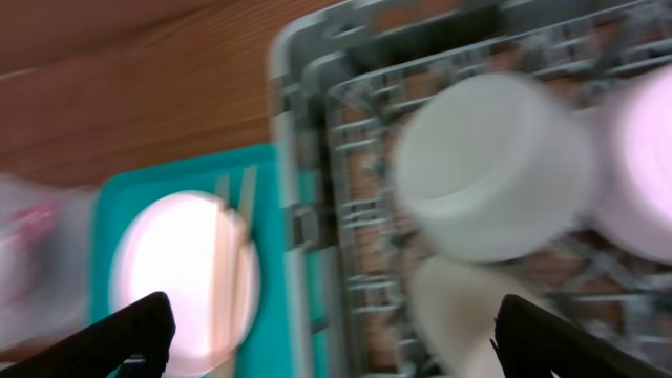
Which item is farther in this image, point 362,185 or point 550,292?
point 362,185

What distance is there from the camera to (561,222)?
0.554 ft

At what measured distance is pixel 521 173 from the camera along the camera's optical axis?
15.9 centimetres

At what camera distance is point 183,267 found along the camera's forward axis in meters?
0.373

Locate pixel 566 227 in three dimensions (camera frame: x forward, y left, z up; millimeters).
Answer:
(171, -118, -20)

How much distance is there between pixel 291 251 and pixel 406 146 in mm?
102

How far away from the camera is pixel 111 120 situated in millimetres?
464

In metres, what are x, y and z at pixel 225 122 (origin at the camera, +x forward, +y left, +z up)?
(0.390, 0.123, 0.075)

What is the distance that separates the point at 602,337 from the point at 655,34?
8.44 inches

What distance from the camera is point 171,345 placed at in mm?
364

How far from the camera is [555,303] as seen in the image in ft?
0.795

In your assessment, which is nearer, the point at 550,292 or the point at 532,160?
the point at 532,160

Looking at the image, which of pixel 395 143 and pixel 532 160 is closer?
pixel 532 160

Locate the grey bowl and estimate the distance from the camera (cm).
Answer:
[488, 167], 16.6 cm

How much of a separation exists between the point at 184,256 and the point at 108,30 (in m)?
0.347

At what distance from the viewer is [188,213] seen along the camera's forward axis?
0.375m

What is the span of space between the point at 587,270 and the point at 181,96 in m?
0.446

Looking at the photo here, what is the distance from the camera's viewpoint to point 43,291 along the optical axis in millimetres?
437
